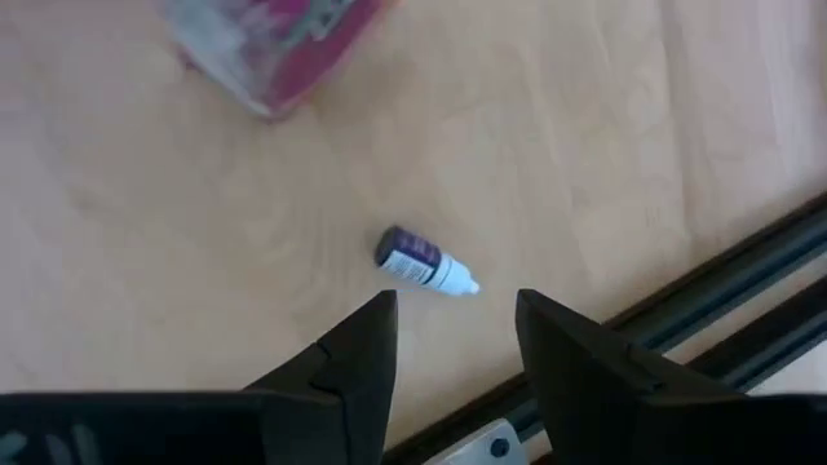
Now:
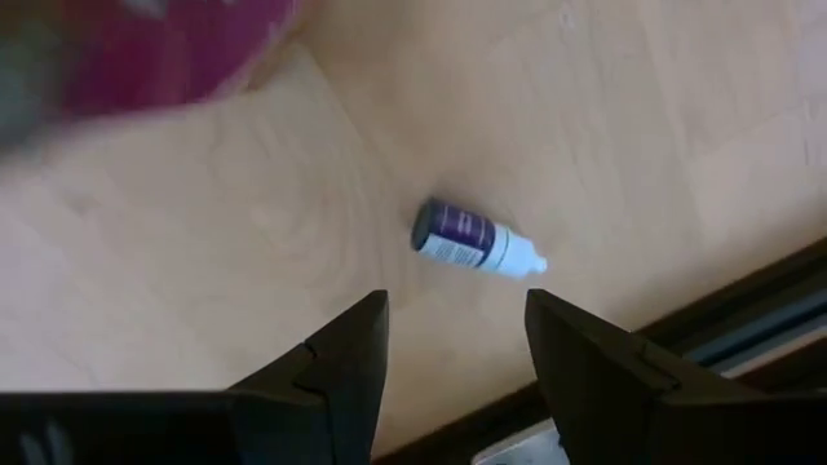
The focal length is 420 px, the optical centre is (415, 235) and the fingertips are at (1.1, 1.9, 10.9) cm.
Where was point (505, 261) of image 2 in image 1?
[447, 281]
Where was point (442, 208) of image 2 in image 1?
[403, 232]
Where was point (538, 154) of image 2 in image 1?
[472, 199]
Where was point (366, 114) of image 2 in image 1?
[348, 157]
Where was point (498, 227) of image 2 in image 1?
[442, 251]
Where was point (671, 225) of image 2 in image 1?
[565, 264]
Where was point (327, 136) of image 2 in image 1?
[316, 170]
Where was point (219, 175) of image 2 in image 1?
[219, 192]
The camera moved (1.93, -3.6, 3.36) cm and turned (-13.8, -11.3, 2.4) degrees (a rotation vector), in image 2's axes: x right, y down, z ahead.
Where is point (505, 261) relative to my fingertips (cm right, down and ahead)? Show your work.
In image 1: (447, 281)
Lens distortion: small
With the camera's turn undone = (447, 281) rotated by (13.8, 11.3, -2.4) degrees = (533, 176)
Shift in y = 176 - 261 = -85 px
Pixels from centre = 176 - 235 = -59 px
Depth = (focal length × move down - pixels from centre × move ahead) / shift = (420 × (-3.6) - (-59) × 3.36) / (-85) = (-1512 - (-198.24)) / (-85) = -1313.76 / (-85) = 15.5 cm
Right of the camera = (x - centre x) × depth / focal length = (505 - 415) × 15.5 / 420 = 3.3 cm
Down from the camera = (y - centre y) × depth / focal length = (261 - 235) × 15.5 / 420 = 1.0 cm
Offset = (right, down, depth) - fingertips = (3.3, 1.0, 15.5) - (1.1, 1.9, 10.9) = (2.2, -0.9, 4.6) cm
Would the fingertips close on that exact spot? no
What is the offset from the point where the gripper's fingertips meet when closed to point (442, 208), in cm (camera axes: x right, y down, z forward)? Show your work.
In image 1: (403, 232)
Lens distortion: small
With the camera's turn undone = (403, 232) rotated by (13.8, 11.3, -2.4) degrees = (486, 126)
Shift in y = 126 - 208 = -82 px
Pixels from centre = 126 - 235 = -109 px
Depth = (focal length × move down - pixels from centre × move ahead) / shift = (420 × (-3.6) - (-109) × 3.36) / (-82) = (-1512 - (-366.24)) / (-82) = -1145.76 / (-82) = 14.0 cm
Right of the camera = (x - centre x) × depth / focal length = (442 - 415) × 14.0 / 420 = 0.9 cm
Down from the camera = (y - centre y) × depth / focal length = (208 - 235) × 14.0 / 420 = -0.9 cm
Offset = (right, down, depth) - fingertips = (0.9, -0.9, 14.0) - (1.1, 1.9, 10.9) = (-0.2, -2.8, 3.1) cm
Would the fingertips close on that exact spot? no
